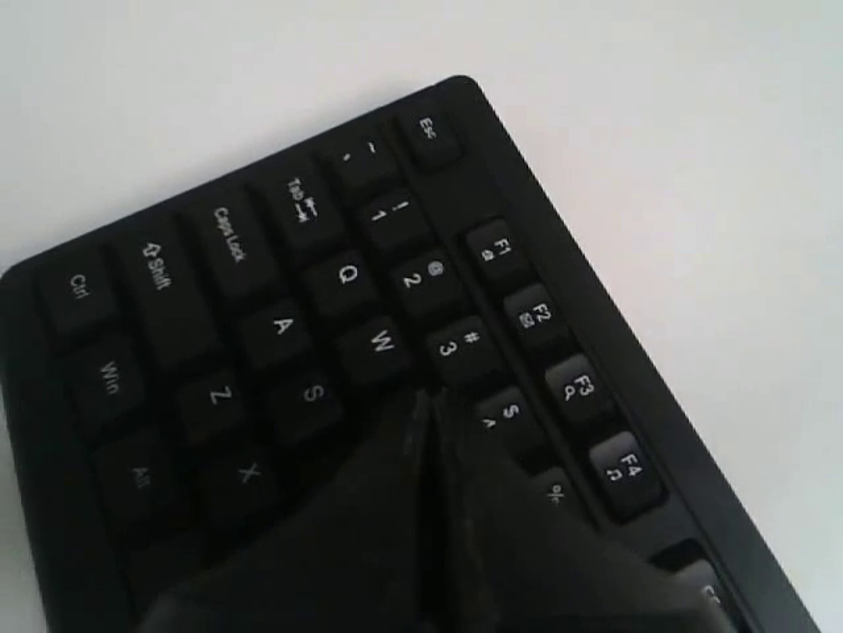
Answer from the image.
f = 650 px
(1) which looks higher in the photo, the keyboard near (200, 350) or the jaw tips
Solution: the keyboard near (200, 350)
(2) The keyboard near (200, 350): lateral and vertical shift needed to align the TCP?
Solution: 5.3 centimeters to the left, 0.7 centimeters up
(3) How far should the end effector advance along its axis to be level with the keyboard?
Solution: 3.8 centimeters
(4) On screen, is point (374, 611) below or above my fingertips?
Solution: below
